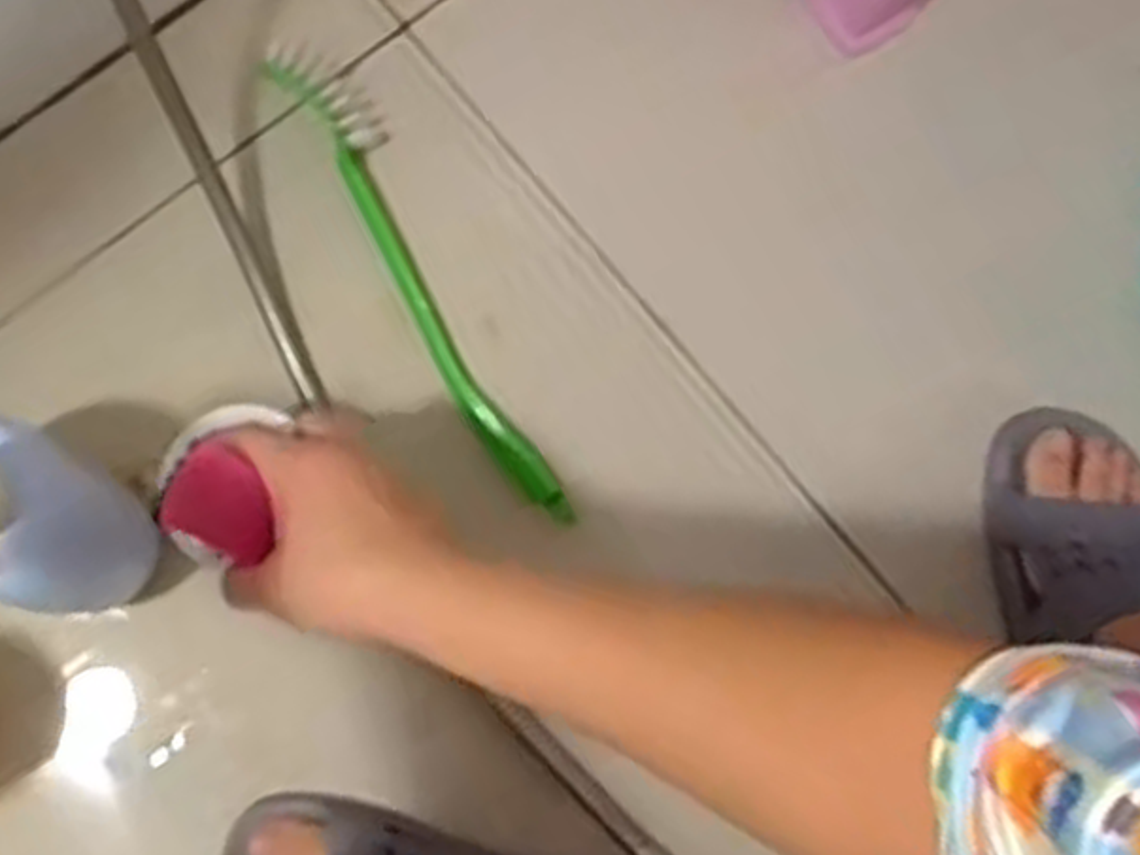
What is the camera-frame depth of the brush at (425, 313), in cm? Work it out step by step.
Opposite edges: (293, 54), (567, 524)
Actual span across the view: about 33.6 cm
Span in pixels = sqrt((567 - 293)^2 + (524 - 54)^2) = 544 px
Focal length: about 1380 px
Distance = focal length * actual span / span in pixels = 1380 * 33.6 / 544 = 85.2 cm
